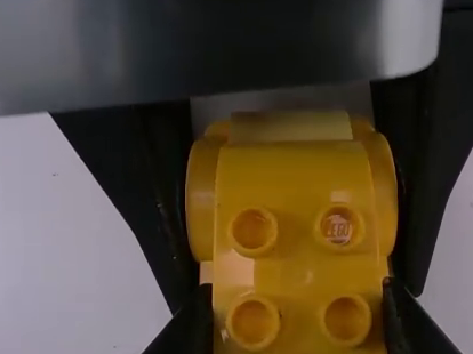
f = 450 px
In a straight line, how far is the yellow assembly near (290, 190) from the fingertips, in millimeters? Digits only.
28
